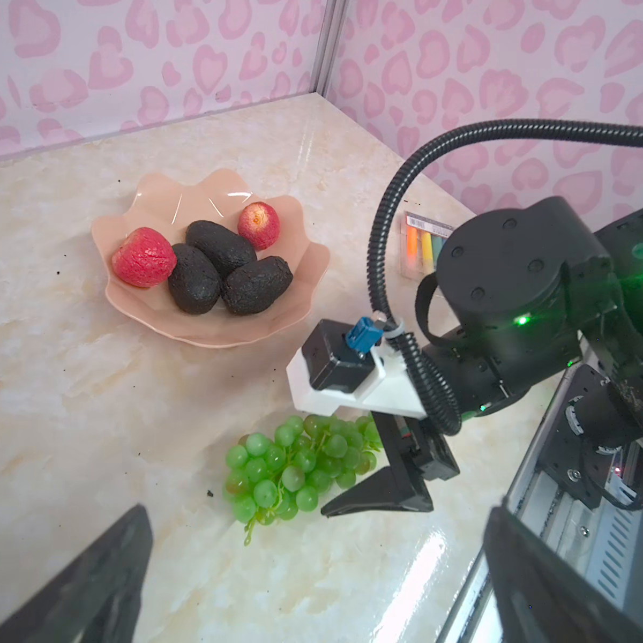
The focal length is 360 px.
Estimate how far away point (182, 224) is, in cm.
45.7
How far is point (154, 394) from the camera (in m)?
0.355
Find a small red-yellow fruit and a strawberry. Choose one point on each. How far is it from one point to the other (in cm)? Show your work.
Small red-yellow fruit: pixel (259, 224), depth ≈ 43.4 cm
Strawberry: pixel (143, 258), depth ≈ 34.5 cm
Offset across the image ≈ 10.9 cm
Depth offset = 43.4 − 34.5 = 8.9 cm
Straight-line distance = √(offset across the image² + depth offset²) = √(10.9² + 8.9²) = 14.1 cm
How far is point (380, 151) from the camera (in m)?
0.741
